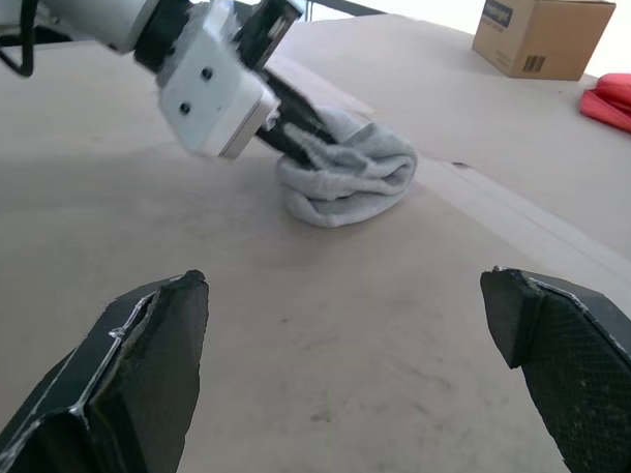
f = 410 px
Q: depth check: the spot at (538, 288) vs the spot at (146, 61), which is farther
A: the spot at (146, 61)
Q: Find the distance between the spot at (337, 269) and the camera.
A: approximately 228 mm
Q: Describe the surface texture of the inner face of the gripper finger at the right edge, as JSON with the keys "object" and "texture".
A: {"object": "right gripper finger", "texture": "fine grid of small bumps"}
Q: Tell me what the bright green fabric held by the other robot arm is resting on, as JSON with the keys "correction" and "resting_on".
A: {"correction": "the fabric is grey, not bright green", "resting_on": "a flat, pale surface"}
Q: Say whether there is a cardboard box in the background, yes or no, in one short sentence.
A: Yes, there is a cardboard box in the background.
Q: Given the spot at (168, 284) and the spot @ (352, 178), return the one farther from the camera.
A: the spot @ (352, 178)
